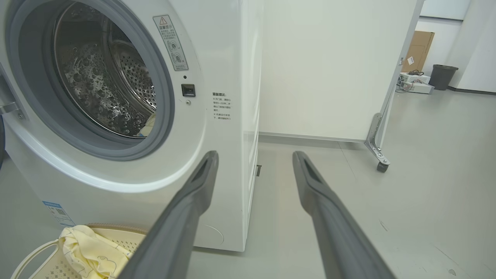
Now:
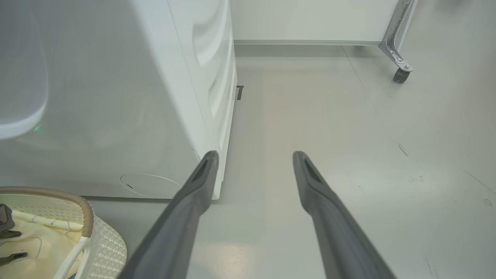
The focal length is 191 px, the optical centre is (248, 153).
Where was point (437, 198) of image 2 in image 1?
[411, 266]
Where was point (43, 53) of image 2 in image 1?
[193, 161]
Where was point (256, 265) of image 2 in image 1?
out of view
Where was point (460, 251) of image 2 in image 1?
out of view
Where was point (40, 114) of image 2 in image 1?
[167, 184]
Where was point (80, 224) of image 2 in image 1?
hidden
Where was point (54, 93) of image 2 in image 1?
[185, 176]
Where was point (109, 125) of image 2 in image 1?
hidden
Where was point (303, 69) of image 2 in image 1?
[307, 155]
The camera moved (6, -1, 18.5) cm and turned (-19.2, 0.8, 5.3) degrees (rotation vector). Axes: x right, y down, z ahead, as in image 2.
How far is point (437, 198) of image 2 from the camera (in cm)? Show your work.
Same point in image 1: (411, 266)
Lens distortion: too large to triangulate
Depth by eye ~ 38.1 cm
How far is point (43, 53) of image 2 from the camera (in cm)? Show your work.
Same point in image 1: (193, 161)
Lens distortion: too large to triangulate
Depth by eye ~ 14.8 cm
